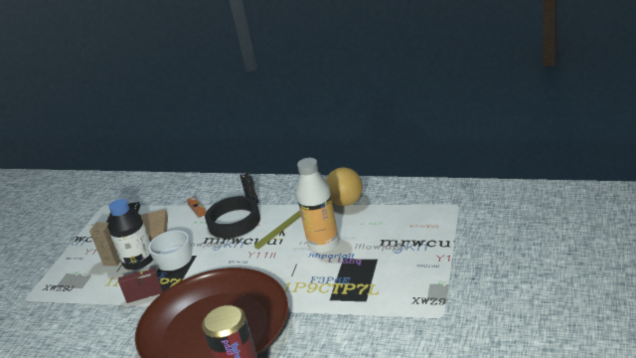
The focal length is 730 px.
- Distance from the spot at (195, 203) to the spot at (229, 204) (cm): 7.3
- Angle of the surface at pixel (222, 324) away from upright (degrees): 90
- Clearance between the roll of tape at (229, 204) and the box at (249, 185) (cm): 0.6
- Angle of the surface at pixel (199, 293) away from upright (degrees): 69
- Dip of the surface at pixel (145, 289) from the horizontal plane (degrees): 90
